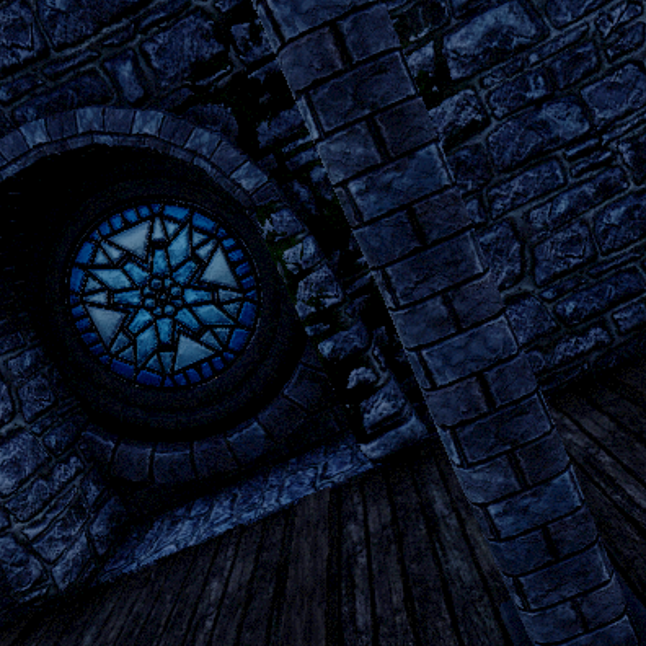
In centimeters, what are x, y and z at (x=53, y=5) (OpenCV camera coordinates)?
(-216, -256, 409)

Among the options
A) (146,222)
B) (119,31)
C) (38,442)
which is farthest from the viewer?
(146,222)

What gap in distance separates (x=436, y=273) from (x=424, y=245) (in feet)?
0.33

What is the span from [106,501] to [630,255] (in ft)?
18.6

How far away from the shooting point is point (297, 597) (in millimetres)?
3691

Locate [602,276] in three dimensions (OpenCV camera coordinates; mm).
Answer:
(2444, -416, 4425)

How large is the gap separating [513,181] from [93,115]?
3493 mm

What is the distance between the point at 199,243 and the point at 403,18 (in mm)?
2994

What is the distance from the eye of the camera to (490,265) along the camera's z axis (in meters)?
4.43

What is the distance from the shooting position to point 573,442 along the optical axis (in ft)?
12.8

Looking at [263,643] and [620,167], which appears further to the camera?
[620,167]

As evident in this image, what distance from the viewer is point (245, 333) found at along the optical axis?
580 centimetres

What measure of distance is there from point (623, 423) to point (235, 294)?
12.6 ft

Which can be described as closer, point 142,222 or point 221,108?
point 221,108

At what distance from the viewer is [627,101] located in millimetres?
4107

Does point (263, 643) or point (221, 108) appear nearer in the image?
point (263, 643)

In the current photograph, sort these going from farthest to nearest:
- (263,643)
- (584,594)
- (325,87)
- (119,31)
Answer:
(119,31), (263,643), (584,594), (325,87)

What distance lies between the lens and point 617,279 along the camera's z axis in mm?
4429

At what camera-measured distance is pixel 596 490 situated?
11.0ft

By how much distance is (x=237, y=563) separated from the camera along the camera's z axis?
4486mm

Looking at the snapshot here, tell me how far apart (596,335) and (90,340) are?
5130mm

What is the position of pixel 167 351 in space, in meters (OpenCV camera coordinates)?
(-1.70, 0.29, 5.87)

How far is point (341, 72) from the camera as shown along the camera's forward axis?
61.6 inches
